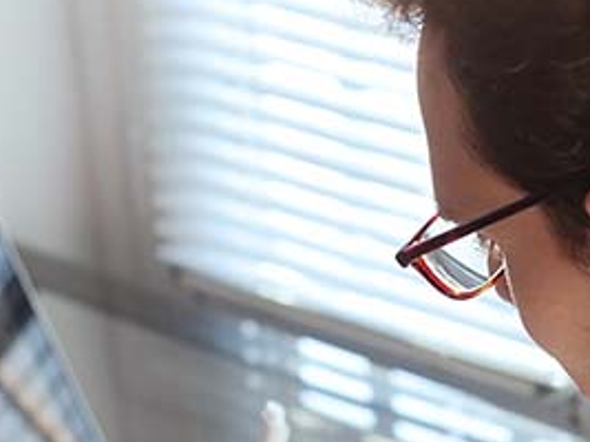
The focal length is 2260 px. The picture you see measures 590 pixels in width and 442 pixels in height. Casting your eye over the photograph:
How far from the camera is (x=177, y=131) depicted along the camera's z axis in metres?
2.06

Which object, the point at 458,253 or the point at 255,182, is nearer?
the point at 458,253

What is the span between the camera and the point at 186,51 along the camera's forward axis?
2022mm

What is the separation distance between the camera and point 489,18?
1.09 meters

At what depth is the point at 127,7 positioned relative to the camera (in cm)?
204

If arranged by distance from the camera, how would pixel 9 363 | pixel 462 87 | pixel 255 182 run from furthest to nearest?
pixel 255 182 → pixel 9 363 → pixel 462 87

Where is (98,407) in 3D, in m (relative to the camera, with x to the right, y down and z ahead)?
(-0.16, 0.15, 1.85)

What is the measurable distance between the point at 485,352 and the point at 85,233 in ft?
1.58

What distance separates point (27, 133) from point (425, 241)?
93 cm

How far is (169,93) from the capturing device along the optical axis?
2.05 metres

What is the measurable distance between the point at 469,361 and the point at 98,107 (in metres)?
0.51

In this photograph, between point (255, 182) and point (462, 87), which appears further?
point (255, 182)

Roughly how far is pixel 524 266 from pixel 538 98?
0.12 metres

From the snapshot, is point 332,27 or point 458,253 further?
point 332,27

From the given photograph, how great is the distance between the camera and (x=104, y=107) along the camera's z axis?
6.89 feet

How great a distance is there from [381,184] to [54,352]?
346 millimetres

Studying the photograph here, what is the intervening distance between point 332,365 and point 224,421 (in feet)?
0.32

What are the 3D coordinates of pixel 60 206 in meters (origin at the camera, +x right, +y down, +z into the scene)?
(-0.22, -0.01, 2.11)

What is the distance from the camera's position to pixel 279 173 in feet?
6.50

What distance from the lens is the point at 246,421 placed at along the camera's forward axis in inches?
69.6

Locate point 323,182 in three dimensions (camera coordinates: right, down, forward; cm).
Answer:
(2, -3, 194)

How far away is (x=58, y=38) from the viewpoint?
6.77 ft

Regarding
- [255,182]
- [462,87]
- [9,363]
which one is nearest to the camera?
[462,87]
